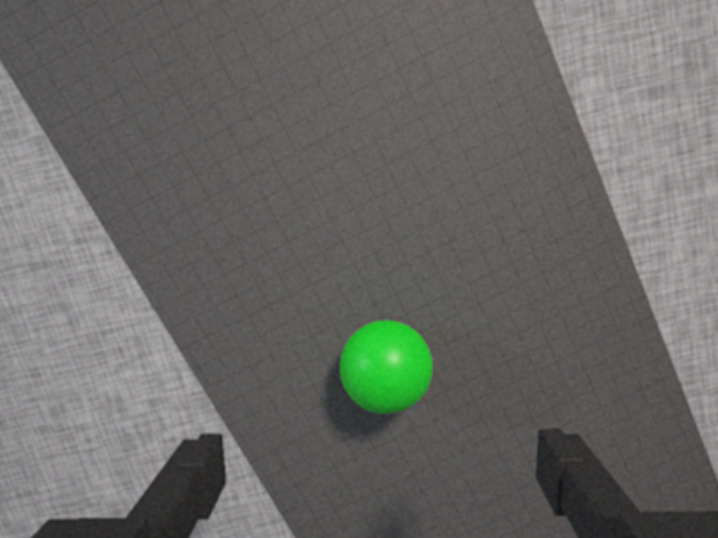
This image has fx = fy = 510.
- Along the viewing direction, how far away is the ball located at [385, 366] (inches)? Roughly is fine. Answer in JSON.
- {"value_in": 8}
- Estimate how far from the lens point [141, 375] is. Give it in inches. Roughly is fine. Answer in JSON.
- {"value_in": 10}
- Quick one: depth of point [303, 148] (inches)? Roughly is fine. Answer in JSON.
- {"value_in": 9}
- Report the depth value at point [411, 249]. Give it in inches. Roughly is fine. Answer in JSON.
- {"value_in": 10}
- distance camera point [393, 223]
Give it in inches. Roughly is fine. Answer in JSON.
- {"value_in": 10}
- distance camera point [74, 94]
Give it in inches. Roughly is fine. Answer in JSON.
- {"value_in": 9}
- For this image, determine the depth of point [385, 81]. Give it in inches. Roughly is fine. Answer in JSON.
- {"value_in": 9}
